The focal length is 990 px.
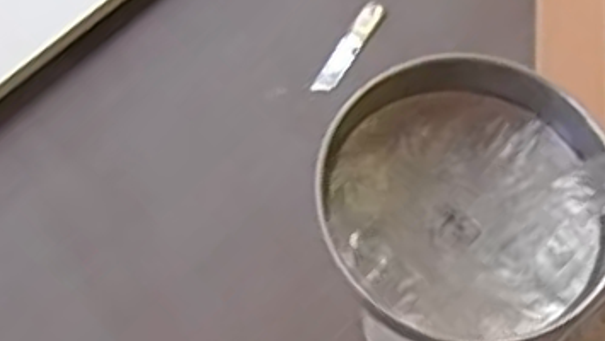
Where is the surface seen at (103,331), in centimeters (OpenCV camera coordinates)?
(-15.1, 12.2, 75.3)

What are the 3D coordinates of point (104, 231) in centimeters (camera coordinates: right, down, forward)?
(-15.7, 4.8, 78.6)

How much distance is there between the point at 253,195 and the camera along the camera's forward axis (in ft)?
2.65

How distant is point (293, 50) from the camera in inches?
33.65

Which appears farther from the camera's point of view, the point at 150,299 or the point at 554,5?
the point at 554,5

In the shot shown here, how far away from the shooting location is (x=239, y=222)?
2.627ft

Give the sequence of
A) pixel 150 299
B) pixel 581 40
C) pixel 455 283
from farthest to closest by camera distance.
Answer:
pixel 581 40
pixel 150 299
pixel 455 283

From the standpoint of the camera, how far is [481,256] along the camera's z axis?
1.777 feet

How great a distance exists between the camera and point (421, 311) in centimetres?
53.6

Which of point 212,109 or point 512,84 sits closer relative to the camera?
point 512,84

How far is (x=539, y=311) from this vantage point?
526 millimetres

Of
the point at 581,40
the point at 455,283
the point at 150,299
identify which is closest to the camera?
the point at 455,283

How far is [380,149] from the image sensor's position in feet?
1.82

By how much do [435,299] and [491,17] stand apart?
0.41m

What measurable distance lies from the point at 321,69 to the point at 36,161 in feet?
0.82

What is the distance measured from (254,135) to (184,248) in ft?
0.36

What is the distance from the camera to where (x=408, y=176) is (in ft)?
1.82

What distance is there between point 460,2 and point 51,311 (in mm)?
436

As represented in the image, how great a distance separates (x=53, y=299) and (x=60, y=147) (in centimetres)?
13.0

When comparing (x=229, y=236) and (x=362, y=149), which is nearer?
(x=362, y=149)

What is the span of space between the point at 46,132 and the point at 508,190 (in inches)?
16.55

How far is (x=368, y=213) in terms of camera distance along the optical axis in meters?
0.55

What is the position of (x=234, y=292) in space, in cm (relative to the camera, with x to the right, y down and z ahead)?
(-5.3, 9.5, 78.0)
